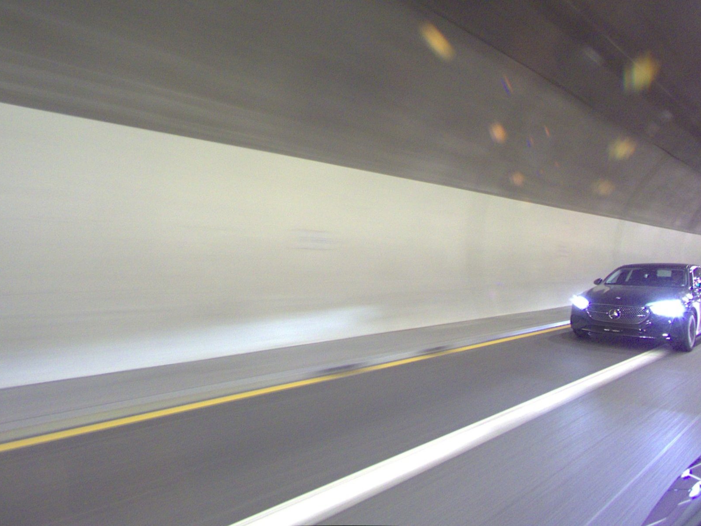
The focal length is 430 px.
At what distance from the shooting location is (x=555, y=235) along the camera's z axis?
44.5ft

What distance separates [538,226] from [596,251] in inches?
178

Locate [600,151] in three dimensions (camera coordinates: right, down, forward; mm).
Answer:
(7518, -3225, 13114)

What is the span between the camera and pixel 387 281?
8664mm

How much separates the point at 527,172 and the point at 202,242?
884cm

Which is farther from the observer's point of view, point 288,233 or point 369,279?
point 369,279

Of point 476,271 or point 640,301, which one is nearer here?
point 640,301

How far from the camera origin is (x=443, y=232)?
995cm

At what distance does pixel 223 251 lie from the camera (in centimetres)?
650

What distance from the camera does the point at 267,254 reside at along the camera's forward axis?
7.00m

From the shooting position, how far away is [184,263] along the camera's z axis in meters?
6.12

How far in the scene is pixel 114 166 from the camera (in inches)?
216

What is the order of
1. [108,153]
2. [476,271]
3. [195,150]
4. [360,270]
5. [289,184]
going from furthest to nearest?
[476,271]
[360,270]
[289,184]
[195,150]
[108,153]

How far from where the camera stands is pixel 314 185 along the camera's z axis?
748 centimetres

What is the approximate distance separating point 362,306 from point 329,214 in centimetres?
175

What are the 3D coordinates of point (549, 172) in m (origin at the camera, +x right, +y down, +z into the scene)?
(5.57, -2.45, 12.21)

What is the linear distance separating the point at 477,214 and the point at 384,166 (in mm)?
3442

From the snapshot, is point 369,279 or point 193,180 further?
point 369,279

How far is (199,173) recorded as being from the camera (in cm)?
619

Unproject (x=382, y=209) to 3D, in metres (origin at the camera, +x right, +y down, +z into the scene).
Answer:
(0.64, -1.02, 8.64)

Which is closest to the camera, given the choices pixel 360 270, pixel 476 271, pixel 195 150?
pixel 195 150

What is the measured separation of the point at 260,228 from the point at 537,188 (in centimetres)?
867

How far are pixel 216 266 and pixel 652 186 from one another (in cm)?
1796
